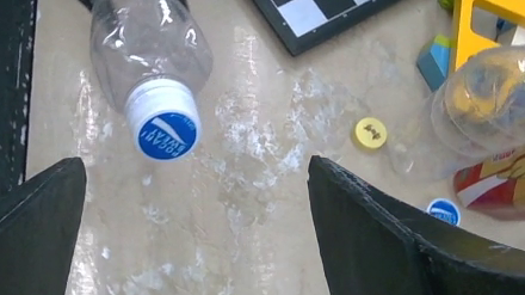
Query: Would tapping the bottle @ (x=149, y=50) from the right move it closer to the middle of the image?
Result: no
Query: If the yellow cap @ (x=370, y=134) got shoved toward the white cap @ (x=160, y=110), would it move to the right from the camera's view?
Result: no
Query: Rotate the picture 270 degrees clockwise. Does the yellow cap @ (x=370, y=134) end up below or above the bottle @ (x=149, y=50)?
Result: above
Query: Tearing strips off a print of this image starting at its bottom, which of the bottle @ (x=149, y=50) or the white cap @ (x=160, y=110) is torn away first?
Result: the white cap
